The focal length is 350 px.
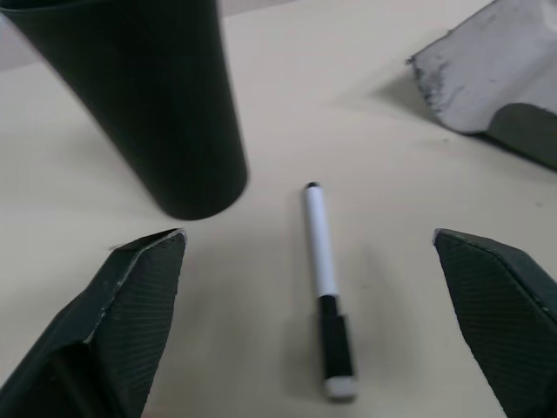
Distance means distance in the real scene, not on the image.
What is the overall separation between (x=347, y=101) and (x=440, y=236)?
174 mm

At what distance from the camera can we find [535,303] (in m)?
0.061

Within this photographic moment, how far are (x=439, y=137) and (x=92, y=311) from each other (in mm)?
212

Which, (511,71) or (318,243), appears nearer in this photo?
(318,243)

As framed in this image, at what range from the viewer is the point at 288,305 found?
15.2cm

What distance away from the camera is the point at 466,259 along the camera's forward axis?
0.084 meters

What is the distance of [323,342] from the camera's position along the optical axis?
13.2 cm

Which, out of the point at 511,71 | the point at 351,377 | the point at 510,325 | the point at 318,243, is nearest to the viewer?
the point at 510,325

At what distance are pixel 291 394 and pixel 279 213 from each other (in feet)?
0.300

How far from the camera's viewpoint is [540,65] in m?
0.242

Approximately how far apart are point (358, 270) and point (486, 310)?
3.31 inches

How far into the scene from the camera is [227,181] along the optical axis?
192 mm

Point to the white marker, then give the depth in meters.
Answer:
(324, 279), 0.152 meters

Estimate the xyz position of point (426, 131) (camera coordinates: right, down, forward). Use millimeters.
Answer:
(93, -50, 218)

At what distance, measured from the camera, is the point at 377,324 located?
0.140 meters

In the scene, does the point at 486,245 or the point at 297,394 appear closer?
the point at 486,245

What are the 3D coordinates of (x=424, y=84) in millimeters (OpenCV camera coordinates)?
(94, -81, 222)

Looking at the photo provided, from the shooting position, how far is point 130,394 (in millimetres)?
65
